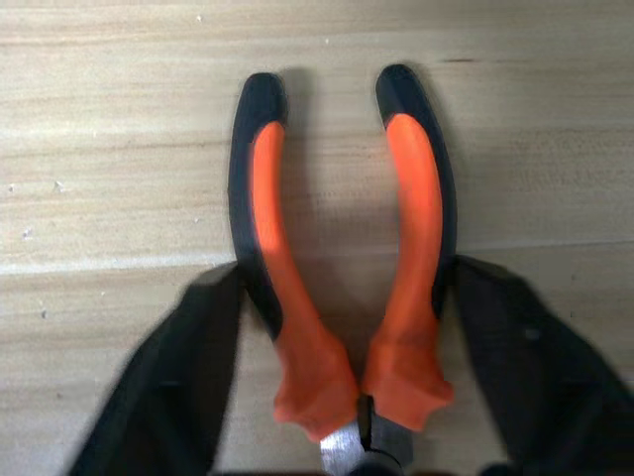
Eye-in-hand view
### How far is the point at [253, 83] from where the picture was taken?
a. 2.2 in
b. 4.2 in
b

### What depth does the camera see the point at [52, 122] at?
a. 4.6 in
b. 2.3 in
a

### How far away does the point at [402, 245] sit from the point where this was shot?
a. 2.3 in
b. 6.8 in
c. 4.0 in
c

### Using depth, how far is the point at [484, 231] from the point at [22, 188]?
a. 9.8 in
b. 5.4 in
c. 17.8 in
b

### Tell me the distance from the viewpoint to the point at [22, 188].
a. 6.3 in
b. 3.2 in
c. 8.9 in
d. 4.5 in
d

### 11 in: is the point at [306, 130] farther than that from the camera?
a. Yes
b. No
b

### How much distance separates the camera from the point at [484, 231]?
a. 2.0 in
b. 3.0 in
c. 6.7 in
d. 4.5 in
d

